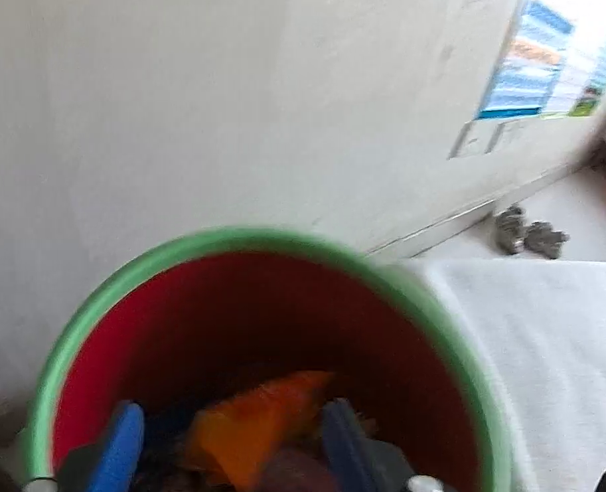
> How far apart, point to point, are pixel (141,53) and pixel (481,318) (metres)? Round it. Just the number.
0.34
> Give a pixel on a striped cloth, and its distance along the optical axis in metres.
Not found.
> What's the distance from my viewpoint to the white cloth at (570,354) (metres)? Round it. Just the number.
0.29
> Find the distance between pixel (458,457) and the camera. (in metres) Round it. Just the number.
0.19
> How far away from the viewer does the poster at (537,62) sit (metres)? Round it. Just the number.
0.74
